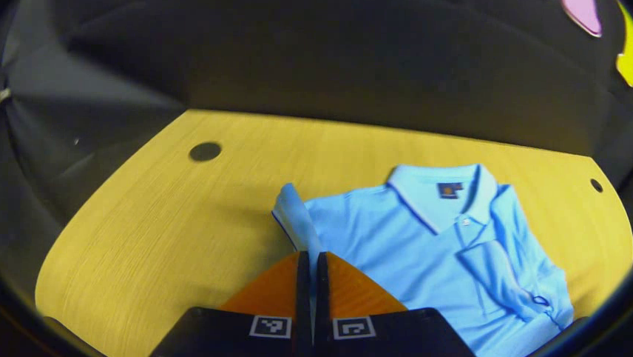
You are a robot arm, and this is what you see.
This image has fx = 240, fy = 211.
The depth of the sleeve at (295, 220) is 6.8 inches.
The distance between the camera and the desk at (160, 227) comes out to 9.1 inches.
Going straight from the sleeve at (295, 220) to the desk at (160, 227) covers 7.2 inches.
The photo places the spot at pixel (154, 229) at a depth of 9.0 inches.
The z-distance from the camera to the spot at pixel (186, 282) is 7.3 inches.
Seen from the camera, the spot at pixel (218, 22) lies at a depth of 9.3 inches.
